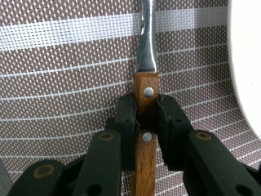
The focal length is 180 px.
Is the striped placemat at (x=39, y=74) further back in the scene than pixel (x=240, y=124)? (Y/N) N
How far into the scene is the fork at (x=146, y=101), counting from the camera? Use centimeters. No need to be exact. 9 centimeters
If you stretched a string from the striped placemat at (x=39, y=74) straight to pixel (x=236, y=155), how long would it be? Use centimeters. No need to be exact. 17 centimeters
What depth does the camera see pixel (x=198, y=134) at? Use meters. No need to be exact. 0.07 meters
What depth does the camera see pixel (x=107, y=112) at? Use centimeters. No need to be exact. 10 centimeters
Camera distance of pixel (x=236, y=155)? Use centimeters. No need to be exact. 16 centimeters
